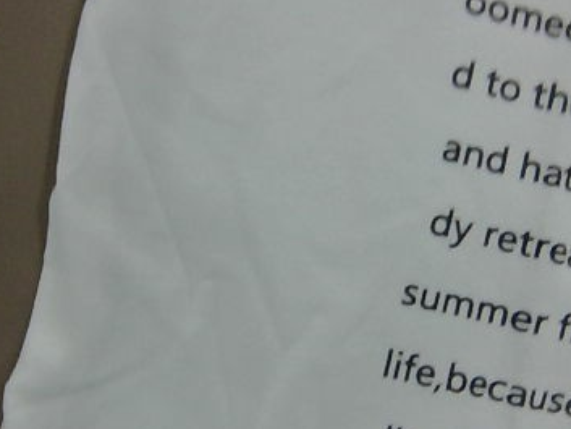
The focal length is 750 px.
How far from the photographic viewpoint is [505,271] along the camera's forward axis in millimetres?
214

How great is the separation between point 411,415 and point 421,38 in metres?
0.103

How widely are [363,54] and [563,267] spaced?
8.3 cm

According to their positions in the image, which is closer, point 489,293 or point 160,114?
point 160,114

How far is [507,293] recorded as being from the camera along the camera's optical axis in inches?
8.44

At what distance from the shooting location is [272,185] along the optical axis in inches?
7.82

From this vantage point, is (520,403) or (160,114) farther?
(520,403)

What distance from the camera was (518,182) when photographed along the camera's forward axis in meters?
0.213

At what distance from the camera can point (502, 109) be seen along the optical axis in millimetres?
211

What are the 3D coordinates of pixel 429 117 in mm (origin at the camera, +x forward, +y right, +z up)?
(207, 39, 26)

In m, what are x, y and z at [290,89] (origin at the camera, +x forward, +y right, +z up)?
(0.198, 0.001, 0.033)

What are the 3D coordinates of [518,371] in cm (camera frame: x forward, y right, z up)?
(21.6, 6.5, -4.4)

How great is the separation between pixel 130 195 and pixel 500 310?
107 millimetres

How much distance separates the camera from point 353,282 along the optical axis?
0.205m

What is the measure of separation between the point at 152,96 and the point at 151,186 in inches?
0.92

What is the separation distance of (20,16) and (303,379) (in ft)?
0.392

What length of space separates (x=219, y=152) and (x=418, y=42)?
6.2 centimetres

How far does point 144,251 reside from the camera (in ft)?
0.635

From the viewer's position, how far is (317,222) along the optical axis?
7.94 inches

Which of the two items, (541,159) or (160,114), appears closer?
(160,114)

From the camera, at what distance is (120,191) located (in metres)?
0.192
